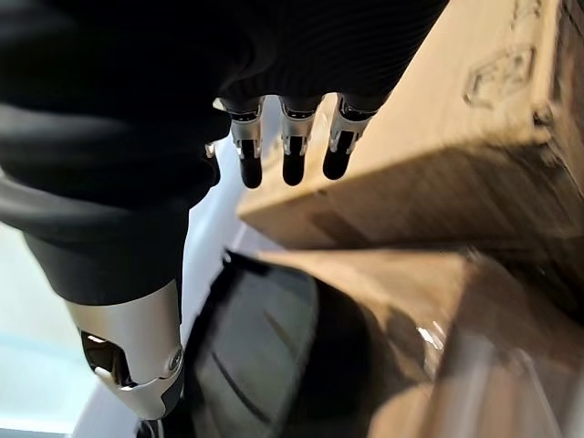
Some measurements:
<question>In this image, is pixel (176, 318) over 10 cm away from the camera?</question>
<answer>No</answer>
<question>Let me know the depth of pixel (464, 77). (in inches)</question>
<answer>4.7 in</answer>
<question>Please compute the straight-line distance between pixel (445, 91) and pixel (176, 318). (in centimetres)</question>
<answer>13.8 cm</answer>
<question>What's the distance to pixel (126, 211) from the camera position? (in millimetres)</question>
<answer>52 mm</answer>
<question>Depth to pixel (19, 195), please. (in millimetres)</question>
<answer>48 mm</answer>
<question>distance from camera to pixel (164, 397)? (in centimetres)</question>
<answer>8.6 cm</answer>
